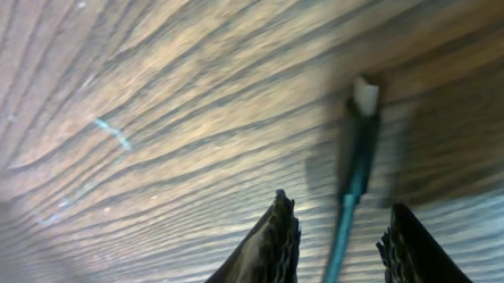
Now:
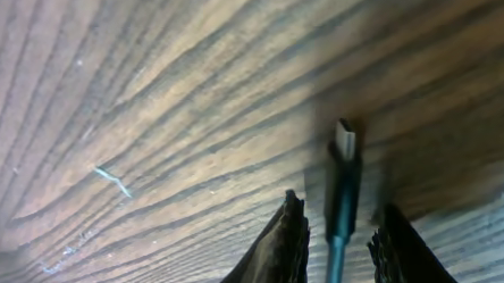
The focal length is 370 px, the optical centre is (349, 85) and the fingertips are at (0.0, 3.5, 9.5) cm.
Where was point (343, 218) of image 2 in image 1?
[357, 178]
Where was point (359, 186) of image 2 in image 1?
[375, 146]
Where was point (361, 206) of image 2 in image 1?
[377, 166]
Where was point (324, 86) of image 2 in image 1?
[345, 38]
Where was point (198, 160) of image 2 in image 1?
[204, 114]
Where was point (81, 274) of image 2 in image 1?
[77, 227]
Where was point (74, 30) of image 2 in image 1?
out of view
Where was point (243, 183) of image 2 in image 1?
[250, 139]
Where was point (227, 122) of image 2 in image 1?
[238, 73]
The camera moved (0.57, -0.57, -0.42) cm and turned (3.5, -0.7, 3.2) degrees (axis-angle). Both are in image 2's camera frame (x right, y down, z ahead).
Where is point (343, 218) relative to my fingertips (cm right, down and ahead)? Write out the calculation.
Same point in image 1: (357, 178)
Lens distortion: small
Corrected for the turn = (357, 178) rotated by (-3.5, 0.7, -3.2) degrees = (368, 202)
Shift in x = 368 − 343 = 25 px
Pixels from centre = 368 − 349 = 19 px
Depth = (focal length × move right − pixels from centre × move ahead) ÷ shift = (370 × 0.57 − 19 × (-0.42)) ÷ 25 = (210.9 − (-7.98)) ÷ 25 = 218.88 ÷ 25 = 8.8 cm
Right of the camera = (x − centre x) × depth ÷ focal length = (343 − 349) × 8.8 ÷ 370 = -0.1 cm
Down from the camera = (y − centre y) × depth ÷ focal length = (218 − 85) × 8.8 ÷ 370 = 3.2 cm
Offset = (right, down, depth) − fingertips = (-0.1, 3.2, 8.8) − (0.0, 3.5, 9.5) = (-0.1, -0.3, -0.7) cm
If I closed now, would that point be between the fingertips? yes
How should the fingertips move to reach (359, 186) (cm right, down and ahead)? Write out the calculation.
Same point in image 1: (375, 146)
Lens distortion: small
Corrected for the turn = (375, 146) rotated by (-3.5, 0.7, -3.2) degrees = (384, 168)
Shift in x = 384 − 359 = 25 px
Pixels from centre = 384 − 349 = 35 px
Depth = (focal length × move right − pixels from centre × move ahead) ÷ shift = (370 × 0.57 − 35 × (-0.42)) ÷ 25 = (210.9 − (-14.7)) ÷ 25 = 225.6 ÷ 25 = 9.0 cm
Right of the camera = (x − centre x) × depth ÷ focal length = (359 − 349) × 9.0 ÷ 370 = 0.2 cm
Down from the camera = (y − centre y) × depth ÷ focal length = (186 − 85) × 9.0 ÷ 370 = 2.5 cm
Offset = (right, down, depth) − fingertips = (0.2, 2.5, 9.0) − (0.0, 3.5, 9.5) = (0.2, -1.0, -0.5) cm
If I closed now, would that point be between the fingertips? maybe
